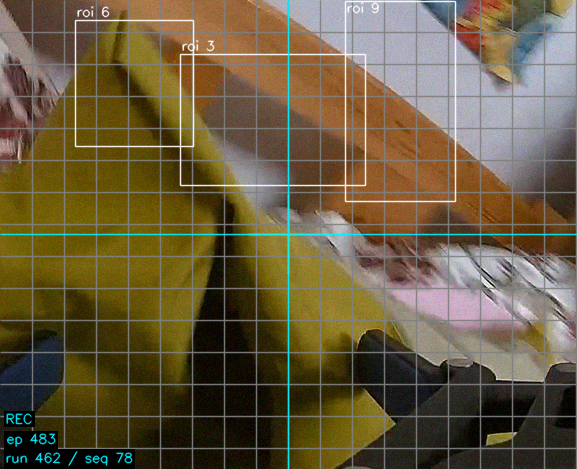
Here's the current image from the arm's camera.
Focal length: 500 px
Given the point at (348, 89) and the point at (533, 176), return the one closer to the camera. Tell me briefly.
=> Should be the point at (348, 89).
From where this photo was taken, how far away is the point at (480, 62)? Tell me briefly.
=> The depth is 50.3cm.
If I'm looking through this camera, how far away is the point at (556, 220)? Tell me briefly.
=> 60.1cm or so.
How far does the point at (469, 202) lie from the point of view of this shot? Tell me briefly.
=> That's 51.4cm.
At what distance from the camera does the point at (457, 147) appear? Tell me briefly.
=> The camera is 46.4cm from the point at (457, 147).
